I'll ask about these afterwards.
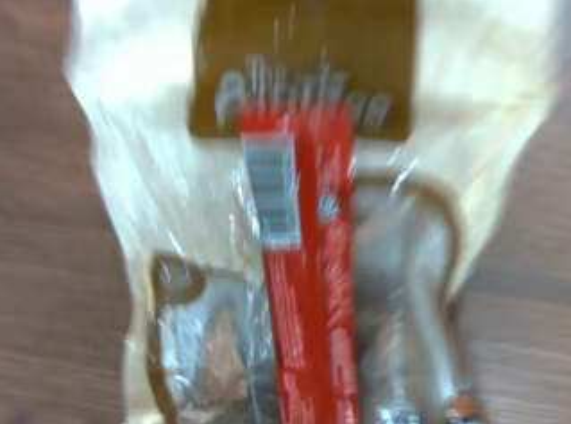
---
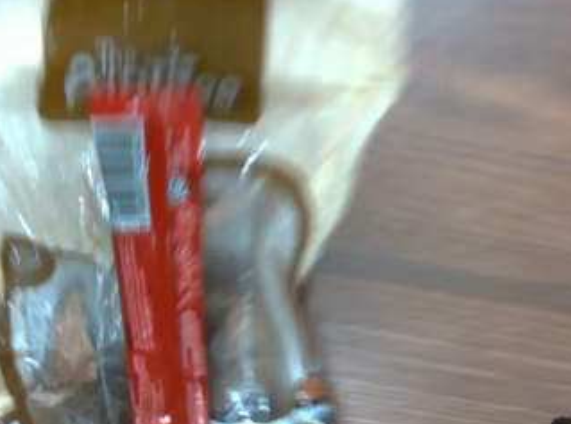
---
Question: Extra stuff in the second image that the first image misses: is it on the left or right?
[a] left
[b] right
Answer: [b]

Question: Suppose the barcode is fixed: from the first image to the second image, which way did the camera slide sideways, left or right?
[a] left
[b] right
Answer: [b]

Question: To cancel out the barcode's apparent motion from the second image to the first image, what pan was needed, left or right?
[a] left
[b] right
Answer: [b]

